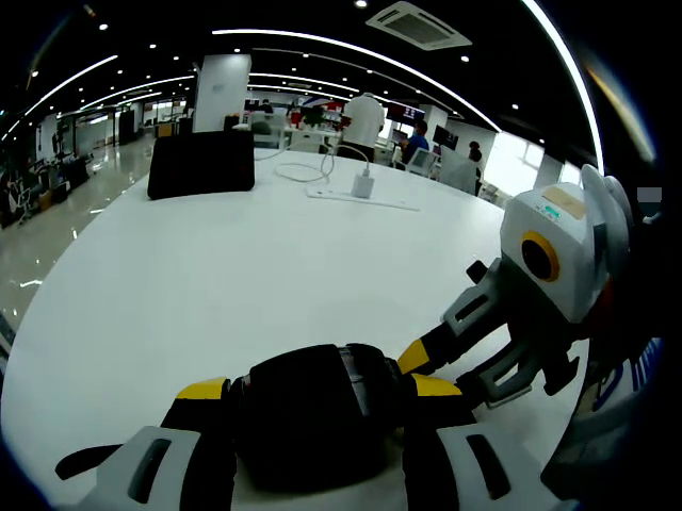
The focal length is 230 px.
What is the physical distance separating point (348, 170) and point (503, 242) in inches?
27.95

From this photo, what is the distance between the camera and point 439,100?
4.13m

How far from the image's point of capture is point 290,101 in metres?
4.91

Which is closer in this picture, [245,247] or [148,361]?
[148,361]

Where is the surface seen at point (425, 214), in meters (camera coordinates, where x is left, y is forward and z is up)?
(-0.254, 0.536, 0.143)

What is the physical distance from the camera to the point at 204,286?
20.3cm

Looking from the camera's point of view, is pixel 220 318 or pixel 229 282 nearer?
pixel 220 318

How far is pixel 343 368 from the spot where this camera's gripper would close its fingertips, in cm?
4.4

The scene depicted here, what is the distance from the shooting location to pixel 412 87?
395.7 cm

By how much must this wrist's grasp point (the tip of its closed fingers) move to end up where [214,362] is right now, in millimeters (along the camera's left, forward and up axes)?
(89, 31, -12)

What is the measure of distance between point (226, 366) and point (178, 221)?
0.25 m

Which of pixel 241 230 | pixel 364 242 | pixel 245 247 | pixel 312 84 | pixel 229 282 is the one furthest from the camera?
pixel 312 84

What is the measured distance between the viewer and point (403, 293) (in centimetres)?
25.9

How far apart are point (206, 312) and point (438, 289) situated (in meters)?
0.28

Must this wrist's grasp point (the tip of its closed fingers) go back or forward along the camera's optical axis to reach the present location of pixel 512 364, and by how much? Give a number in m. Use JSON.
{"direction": "back", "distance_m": 0.020}

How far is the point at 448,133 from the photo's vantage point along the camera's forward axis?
3804 millimetres

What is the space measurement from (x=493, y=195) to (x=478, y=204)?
475.1 cm

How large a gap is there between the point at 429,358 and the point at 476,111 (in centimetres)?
625.2

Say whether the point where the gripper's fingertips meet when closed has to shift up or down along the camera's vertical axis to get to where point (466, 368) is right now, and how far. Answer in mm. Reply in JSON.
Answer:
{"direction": "down", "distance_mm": 42}

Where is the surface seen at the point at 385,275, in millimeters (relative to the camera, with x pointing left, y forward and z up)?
(-73, 281, -7)

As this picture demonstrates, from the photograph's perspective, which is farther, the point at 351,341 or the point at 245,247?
the point at 245,247

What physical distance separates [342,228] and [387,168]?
2.702 ft

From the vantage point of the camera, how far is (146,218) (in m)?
0.28

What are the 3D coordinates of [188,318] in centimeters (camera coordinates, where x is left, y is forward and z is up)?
(12.3, 16.9, -4.3)

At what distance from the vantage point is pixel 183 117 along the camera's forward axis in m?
3.63

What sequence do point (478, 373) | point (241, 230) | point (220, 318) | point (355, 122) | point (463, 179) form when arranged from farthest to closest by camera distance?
1. point (355, 122)
2. point (463, 179)
3. point (241, 230)
4. point (220, 318)
5. point (478, 373)

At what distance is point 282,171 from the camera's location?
0.58 meters
